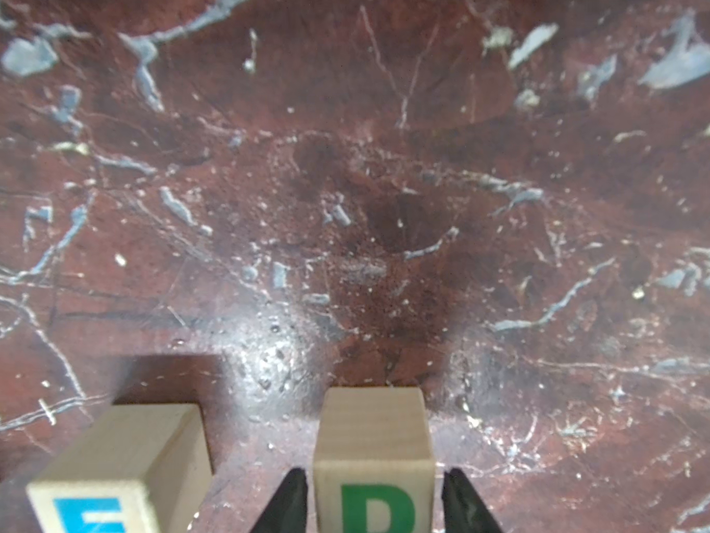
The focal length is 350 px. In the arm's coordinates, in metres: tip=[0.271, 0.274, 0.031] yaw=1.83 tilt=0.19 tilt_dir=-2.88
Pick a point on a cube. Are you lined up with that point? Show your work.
Cube: pixel (372, 462)
Going straight down, the gripper lands at: (376, 486)
Error right in the picture ≈ 0.000 m
Error up in the picture ≈ 0.015 m
Picture right, in the arm's axes = (cos(yaw), sin(yaw)) = (cos(1.83), sin(1.83)) = (-0.256, 0.967)
Picture up, in the arm's axes = (-sin(yaw), cos(yaw)) = (-0.967, -0.256)
Move = error right × picture right + error up × picture up = 0.000 × (-0.256, 0.967) + 0.015 × (-0.967, -0.256) = (-0.015, -0.004) m
Target = tip + move = (0.271, 0.274) + (-0.015, -0.004) = (0.256, 0.270) m
Length of the move = √((-0.015)² + (-0.004)²) = 0.016 m
Lined up (within 0.02 m)? 0.016 < 0.02, so yes
